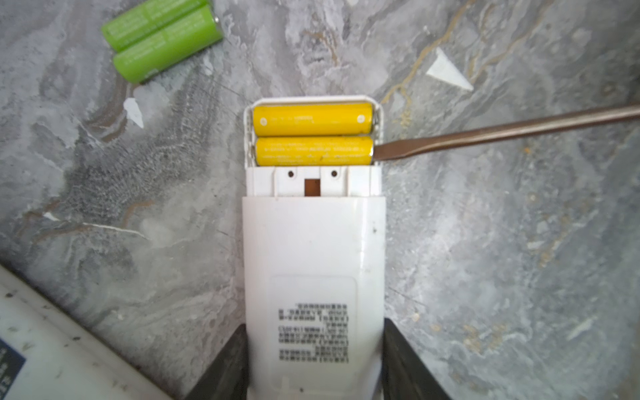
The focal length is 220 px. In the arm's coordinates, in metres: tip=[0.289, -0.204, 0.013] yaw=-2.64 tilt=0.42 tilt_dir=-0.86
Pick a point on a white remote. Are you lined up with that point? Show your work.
White remote: at (313, 242)
Spot straight below the gripper: (311, 336)
Offset right in the picture ≈ 0.002 m
Offset up in the picture ≈ 0.040 m
Picture right, in the arm's axes = (cos(yaw), sin(yaw)) = (cos(-2.64), sin(-2.64)) = (-0.877, -0.481)
Picture up, in the arm's axes = (-sin(yaw), cos(yaw)) = (0.481, -0.877)
Move = offset right * picture right + offset up * picture up = 0.002 * (-0.877, -0.481) + 0.040 * (0.481, -0.877) = (0.017, -0.036) m
Target = tip + move = (0.289, -0.204) + (0.017, -0.036) = (0.306, -0.240) m
Length of the move = sqrt(0.017^2 + (-0.036)^2) = 0.040 m
Lined up (within 0.02 m)? 0.040 >= 0.02, so no
